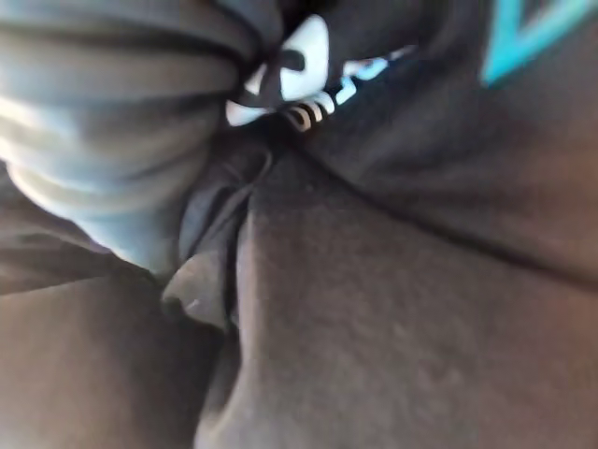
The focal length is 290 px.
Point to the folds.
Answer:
(374, 310)

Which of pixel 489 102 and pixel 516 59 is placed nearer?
pixel 516 59

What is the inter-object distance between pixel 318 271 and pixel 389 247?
2.0cm

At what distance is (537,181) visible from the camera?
7.8 centimetres

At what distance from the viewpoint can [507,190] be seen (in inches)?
3.45

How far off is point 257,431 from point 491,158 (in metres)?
0.100

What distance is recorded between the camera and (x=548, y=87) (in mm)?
61

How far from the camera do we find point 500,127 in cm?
9.0

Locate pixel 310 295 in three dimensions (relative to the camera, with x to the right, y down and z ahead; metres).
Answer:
(0.005, 0.010, 0.054)

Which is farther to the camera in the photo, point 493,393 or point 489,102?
point 489,102

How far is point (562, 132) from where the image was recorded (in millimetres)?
61

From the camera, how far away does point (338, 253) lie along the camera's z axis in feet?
0.199

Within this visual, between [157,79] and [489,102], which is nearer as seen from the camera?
[157,79]

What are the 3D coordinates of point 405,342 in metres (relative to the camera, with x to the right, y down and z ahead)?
(0.019, 0.016, 0.046)

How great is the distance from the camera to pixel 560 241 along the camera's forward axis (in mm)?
64

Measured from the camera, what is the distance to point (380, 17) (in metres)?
0.065

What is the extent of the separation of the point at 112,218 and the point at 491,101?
0.349ft

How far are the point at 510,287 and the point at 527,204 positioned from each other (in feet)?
0.108
